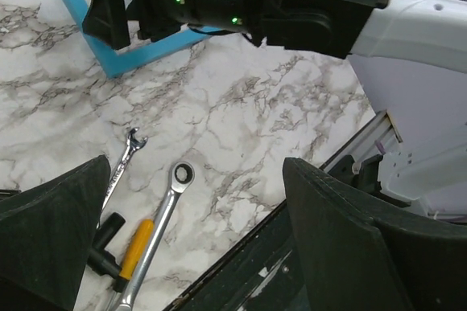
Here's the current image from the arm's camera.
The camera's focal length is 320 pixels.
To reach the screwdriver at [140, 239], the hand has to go left.
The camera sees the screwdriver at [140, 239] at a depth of 39.0cm.
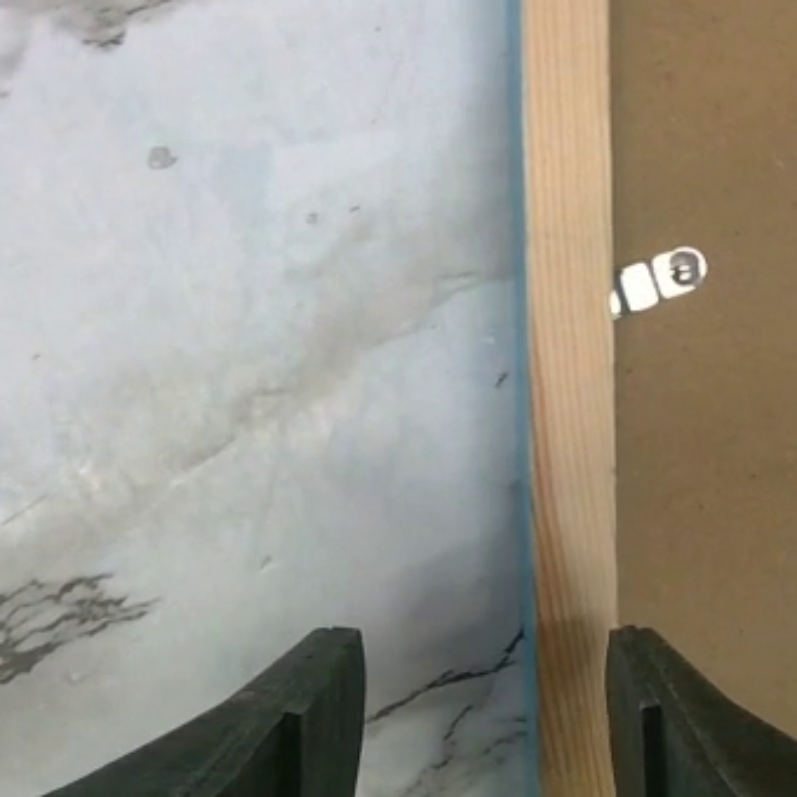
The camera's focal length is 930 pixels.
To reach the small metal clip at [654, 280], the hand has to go right.
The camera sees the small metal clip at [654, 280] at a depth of 17.3cm.
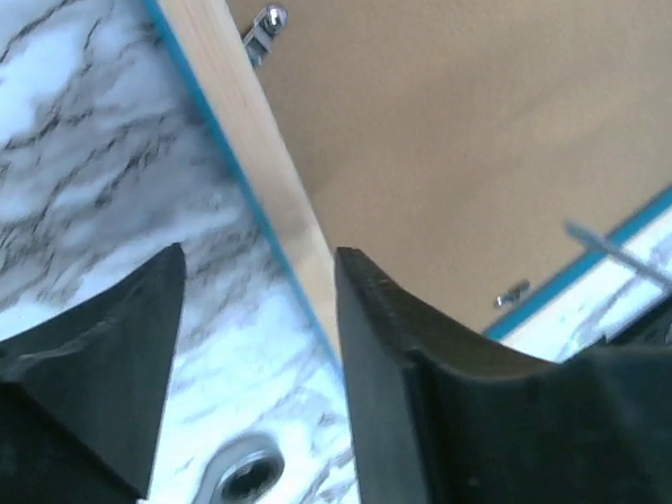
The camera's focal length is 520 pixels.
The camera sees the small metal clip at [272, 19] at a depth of 13.7cm.
